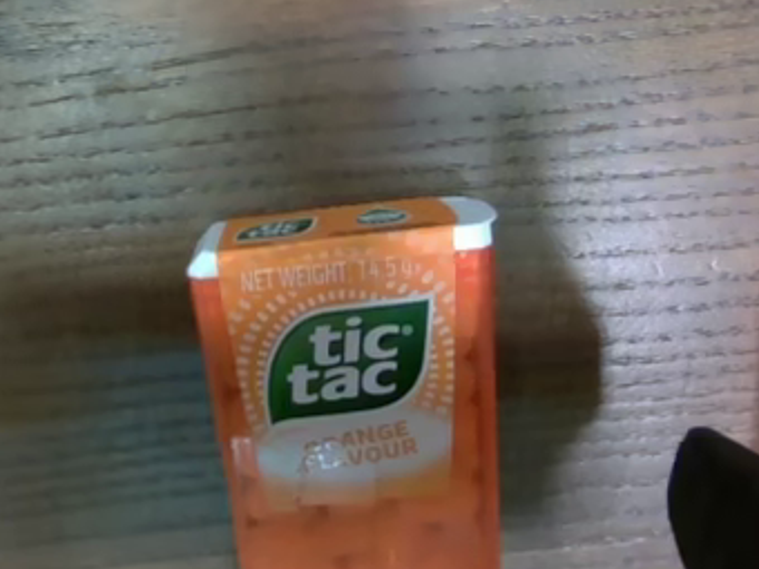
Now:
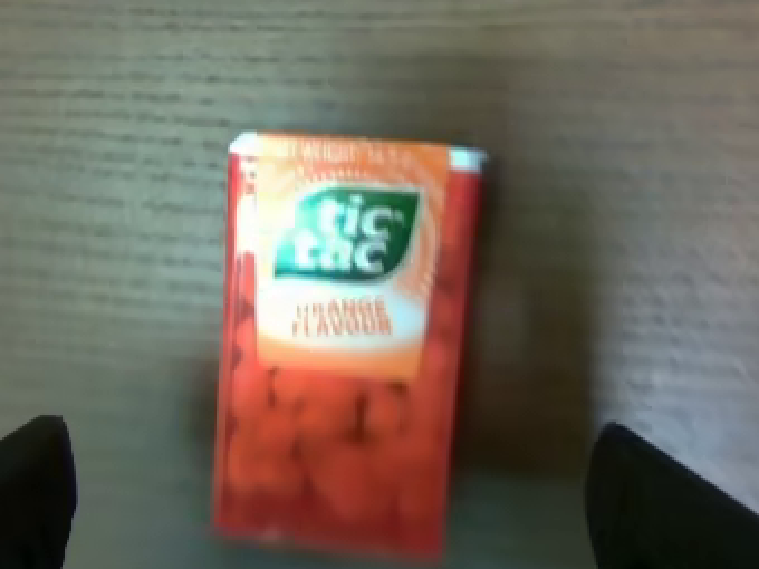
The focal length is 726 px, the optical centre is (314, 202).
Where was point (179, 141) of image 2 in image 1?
[705, 165]
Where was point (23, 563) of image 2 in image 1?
on the gripper
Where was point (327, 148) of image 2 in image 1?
out of view
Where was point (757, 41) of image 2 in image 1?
out of view
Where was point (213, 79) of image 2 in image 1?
[744, 84]
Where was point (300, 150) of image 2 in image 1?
out of view
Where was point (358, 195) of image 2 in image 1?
out of view
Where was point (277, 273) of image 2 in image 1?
out of view
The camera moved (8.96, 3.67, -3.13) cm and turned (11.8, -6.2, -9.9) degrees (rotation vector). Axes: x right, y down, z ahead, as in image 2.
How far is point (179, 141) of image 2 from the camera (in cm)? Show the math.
In image 1: (705, 165)
Lens distortion: small
With the camera's turn undone = (705, 165) rotated by (-11.8, 6.2, 9.9) degrees = (810, 399)
Disparity in x = 810 - 179 = 631 px
Pixels from centre = 810 - 314 = 496 px
Depth = (focal length * move right - pixels from centre * move ahead) / disparity = (726 * 8.96 - 496 * (-3.13)) / 631 = (6504.96 - (-1552.48)) / 631 = 8057.44 / 631 = 12.8 cm
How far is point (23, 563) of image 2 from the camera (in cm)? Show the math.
In image 1: it moves with the camera, so can't triangulate
Depth by eye: about 8.6 cm
